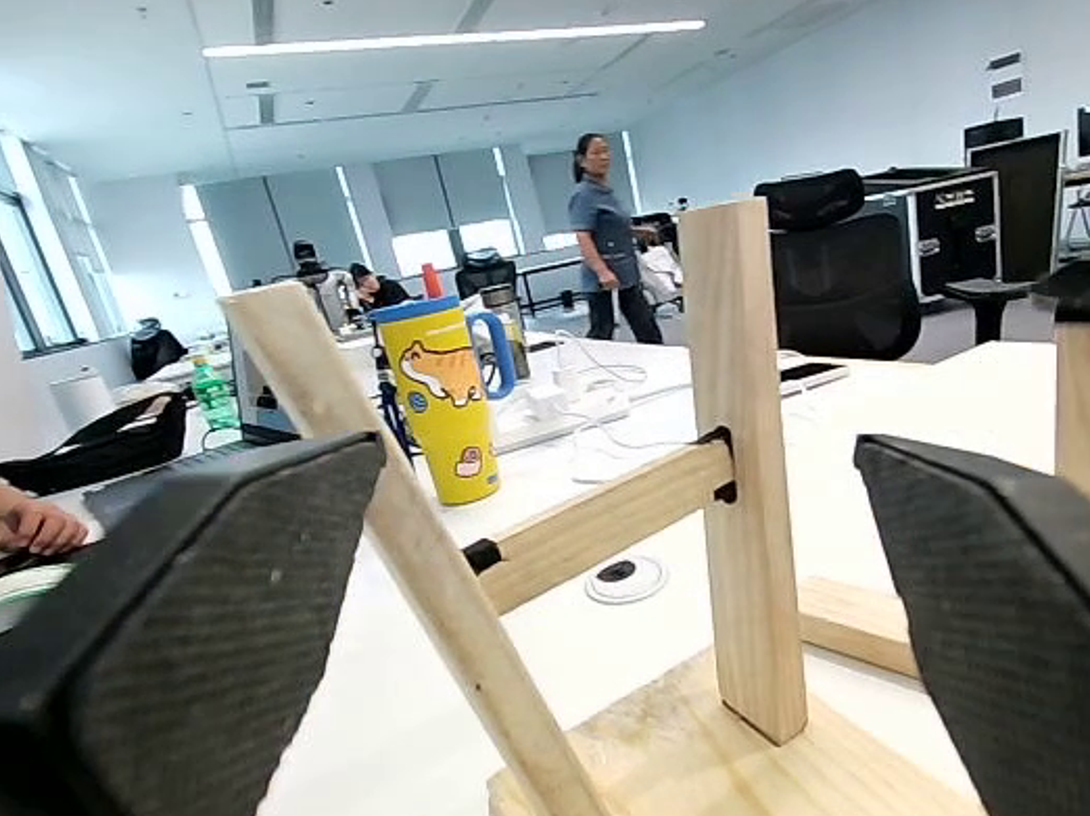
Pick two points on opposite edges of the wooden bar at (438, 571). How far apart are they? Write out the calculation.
Actual size ≈ 1.9 cm
Edge pixels: (403, 592), (462, 557)
Size in pixels = sqrt((462 - 403)^2 + (592 - 557)^2) = 69 px
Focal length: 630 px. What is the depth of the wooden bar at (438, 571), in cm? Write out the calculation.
Distance from the camera = focal length * actual size / size in pixels = 630 * 1.9 / 69 = 17.3 cm
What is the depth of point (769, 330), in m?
0.243
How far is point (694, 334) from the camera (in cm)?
26.0
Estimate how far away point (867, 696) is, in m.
0.292
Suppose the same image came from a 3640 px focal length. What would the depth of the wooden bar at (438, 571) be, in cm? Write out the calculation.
Distance from the camera = focal length * actual size / size in pixels = 3640 * 1.9 / 69 = 100.2 cm
